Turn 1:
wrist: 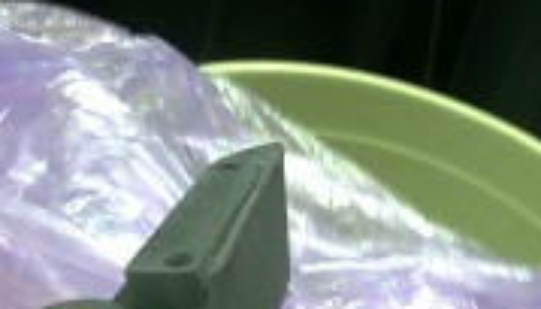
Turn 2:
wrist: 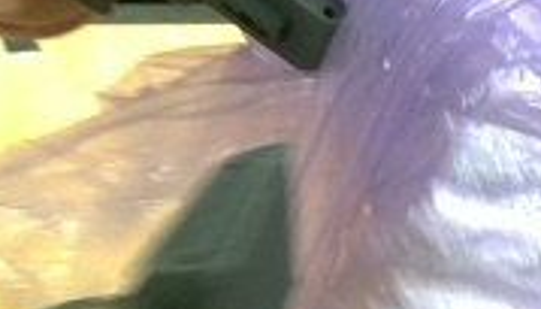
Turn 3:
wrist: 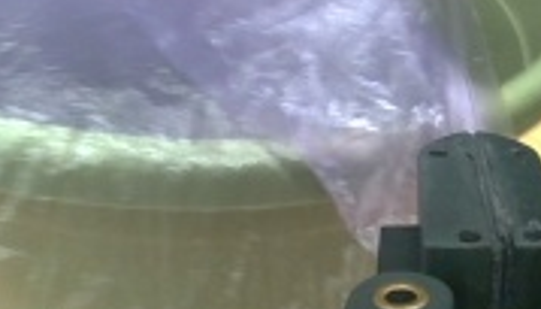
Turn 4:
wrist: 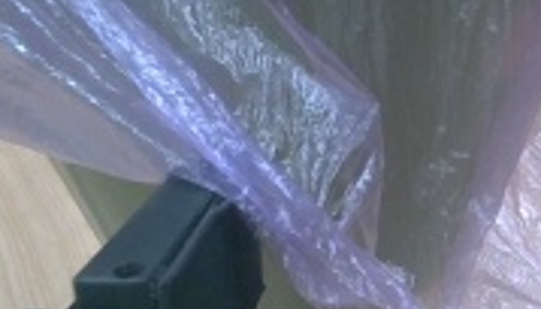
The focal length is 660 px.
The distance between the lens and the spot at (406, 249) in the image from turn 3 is 8.5 cm.
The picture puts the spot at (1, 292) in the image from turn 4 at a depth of 26.3 cm.
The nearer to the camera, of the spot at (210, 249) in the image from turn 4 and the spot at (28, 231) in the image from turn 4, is the spot at (210, 249) in the image from turn 4.
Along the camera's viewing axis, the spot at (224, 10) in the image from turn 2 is 16.6 cm out.
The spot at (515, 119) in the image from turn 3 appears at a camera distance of 13.6 cm.
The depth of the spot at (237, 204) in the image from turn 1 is 8.3 cm.
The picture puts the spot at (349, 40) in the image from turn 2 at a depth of 15.2 cm.
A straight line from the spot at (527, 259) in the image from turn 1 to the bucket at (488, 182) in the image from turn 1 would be 4.0 cm long.
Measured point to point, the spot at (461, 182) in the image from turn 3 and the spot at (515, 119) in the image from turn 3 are 5.4 cm apart.
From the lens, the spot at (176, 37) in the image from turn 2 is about 53.1 cm away.
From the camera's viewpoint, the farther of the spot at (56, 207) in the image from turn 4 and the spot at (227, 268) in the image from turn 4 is the spot at (56, 207) in the image from turn 4.
